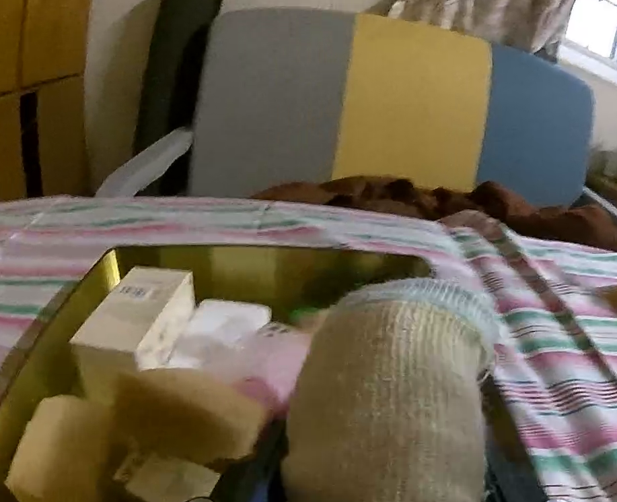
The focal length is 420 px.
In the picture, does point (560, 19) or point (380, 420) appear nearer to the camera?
point (380, 420)

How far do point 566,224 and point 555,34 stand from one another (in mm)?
897

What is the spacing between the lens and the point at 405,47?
38.88 inches

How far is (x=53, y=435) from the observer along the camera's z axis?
0.567ft

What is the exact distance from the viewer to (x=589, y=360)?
309 mm

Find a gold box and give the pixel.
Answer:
(50, 320)

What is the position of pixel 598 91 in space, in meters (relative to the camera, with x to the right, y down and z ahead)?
(1.063, -0.676, 1.227)

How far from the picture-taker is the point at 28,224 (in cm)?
48.9

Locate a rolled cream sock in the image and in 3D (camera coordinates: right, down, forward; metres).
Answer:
(393, 394), at (0.018, 0.031, 0.086)

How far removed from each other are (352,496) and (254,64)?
42.84 inches

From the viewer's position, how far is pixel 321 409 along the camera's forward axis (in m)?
0.091

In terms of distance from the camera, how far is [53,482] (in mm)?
152

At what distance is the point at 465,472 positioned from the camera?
74mm

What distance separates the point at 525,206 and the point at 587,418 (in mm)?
694

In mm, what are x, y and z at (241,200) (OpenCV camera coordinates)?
(-92, -70, 563)

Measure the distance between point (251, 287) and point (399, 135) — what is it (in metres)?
0.802

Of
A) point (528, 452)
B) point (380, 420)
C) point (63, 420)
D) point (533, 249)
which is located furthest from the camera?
point (533, 249)

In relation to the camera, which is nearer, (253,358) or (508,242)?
(253,358)

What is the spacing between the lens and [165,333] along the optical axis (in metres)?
0.256
